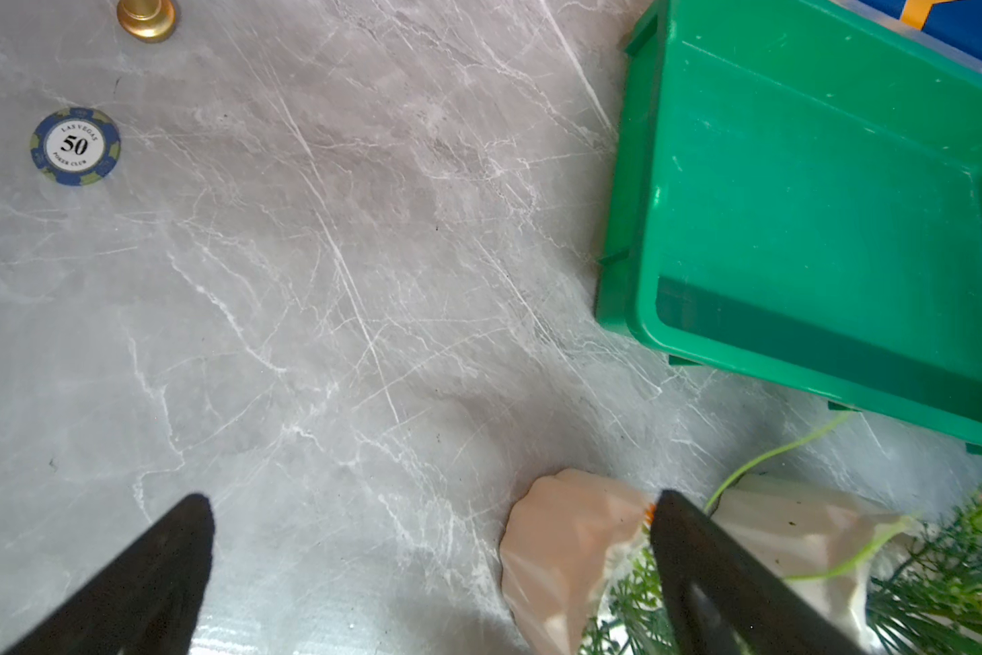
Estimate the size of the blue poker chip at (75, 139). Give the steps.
True size ≈ 4.0 cm
Edges: (75, 107), (75, 185)
Size in the image = 185 - 107 = 78 px
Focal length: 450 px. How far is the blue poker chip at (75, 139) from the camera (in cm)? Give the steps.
Depth = focal length · true size / size in the image = 450 · 4.0 / 78 = 23.1 cm
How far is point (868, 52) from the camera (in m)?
0.316
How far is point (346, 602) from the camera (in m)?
0.227
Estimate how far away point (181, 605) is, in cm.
8.2
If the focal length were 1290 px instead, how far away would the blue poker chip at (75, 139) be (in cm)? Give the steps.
Depth = focal length · true size / size in the image = 1290 · 4.0 / 78 = 66.2 cm
